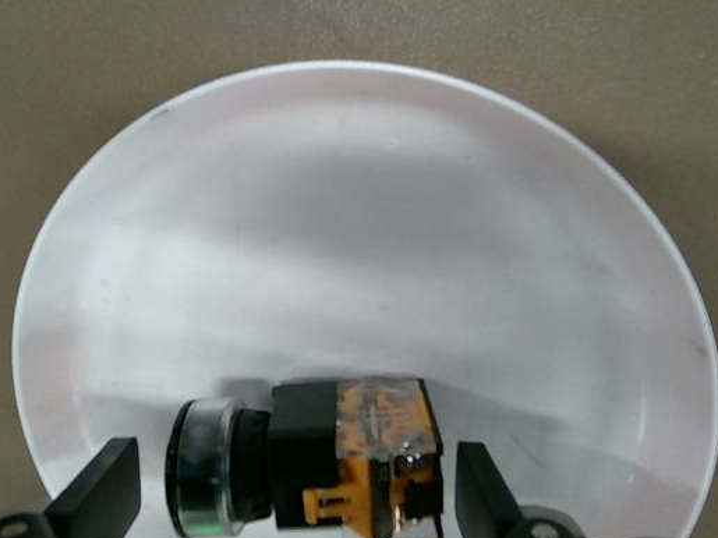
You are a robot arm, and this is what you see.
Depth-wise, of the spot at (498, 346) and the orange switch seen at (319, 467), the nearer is the orange switch seen at (319, 467).
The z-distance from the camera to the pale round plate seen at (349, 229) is 14.5 cm.
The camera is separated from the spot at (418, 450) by 12.6 cm.
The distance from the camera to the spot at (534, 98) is 13.3 cm.
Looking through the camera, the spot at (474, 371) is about 15.3 cm away.
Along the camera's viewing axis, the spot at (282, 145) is 13.9 cm out.
